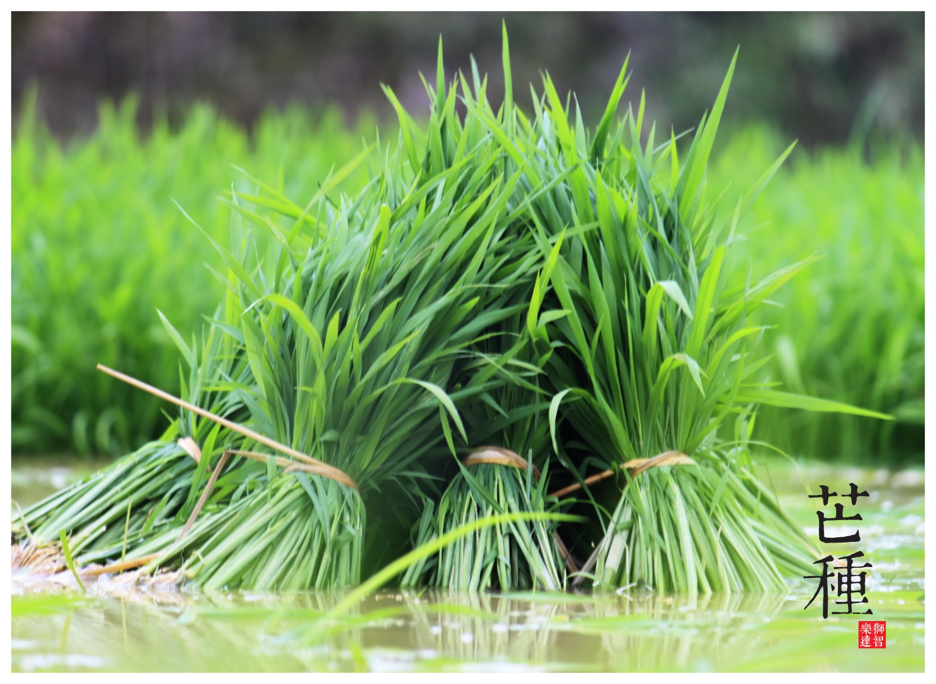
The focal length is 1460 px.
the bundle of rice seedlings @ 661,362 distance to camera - 95.5 cm
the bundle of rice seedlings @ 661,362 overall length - 34.0 cm
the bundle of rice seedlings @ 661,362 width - 21.5 cm
